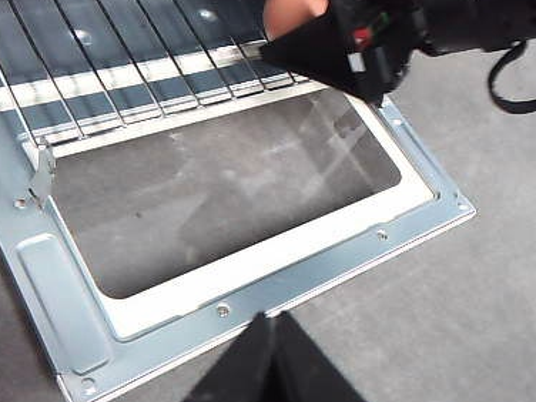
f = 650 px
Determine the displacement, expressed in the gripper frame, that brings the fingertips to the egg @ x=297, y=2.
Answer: Right: 0.5 in, then up: 1.2 in, then forward: 12.1 in
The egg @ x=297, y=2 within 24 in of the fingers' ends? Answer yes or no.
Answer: Yes
